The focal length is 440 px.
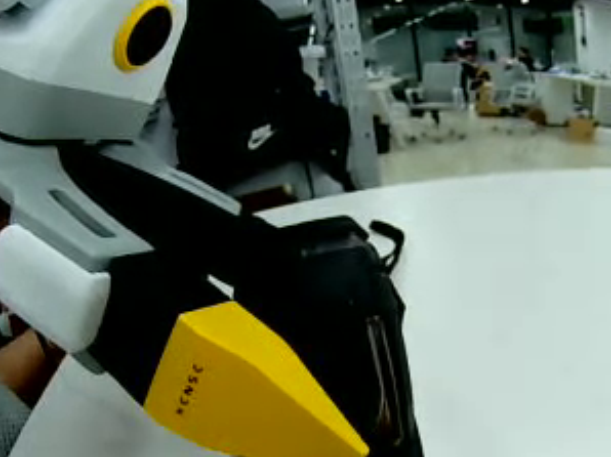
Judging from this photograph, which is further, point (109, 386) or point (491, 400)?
point (109, 386)

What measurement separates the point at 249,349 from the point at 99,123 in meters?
0.093

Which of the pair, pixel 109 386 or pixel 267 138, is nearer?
pixel 109 386

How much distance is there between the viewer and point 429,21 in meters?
5.339

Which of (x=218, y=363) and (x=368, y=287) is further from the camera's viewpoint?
(x=368, y=287)

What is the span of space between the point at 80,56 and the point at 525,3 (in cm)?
651.5

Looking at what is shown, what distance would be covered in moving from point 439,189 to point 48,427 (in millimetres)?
424

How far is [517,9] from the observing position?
5.005 m

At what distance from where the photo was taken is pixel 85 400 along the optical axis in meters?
0.231

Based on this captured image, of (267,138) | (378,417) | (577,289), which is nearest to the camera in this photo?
(378,417)

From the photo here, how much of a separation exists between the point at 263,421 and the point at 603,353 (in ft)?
0.594

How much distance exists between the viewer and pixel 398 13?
5380mm

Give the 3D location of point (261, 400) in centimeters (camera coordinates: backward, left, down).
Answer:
(-8.5, 1.0, 3.5)

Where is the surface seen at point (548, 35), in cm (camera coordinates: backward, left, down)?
(-491.2, -313.3, -285.7)

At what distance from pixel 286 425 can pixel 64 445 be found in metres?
0.187

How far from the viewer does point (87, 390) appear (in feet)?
0.788

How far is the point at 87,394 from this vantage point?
0.237 m

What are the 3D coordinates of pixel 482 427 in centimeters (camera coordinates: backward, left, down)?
(-15.4, -7.3, 8.1)

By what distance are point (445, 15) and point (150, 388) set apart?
630.3 cm

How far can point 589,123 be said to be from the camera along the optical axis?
11.943 ft

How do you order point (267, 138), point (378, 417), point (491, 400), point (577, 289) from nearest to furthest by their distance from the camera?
point (378, 417) → point (491, 400) → point (577, 289) → point (267, 138)

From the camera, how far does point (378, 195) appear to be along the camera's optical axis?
485 mm

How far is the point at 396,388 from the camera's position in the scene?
114 mm
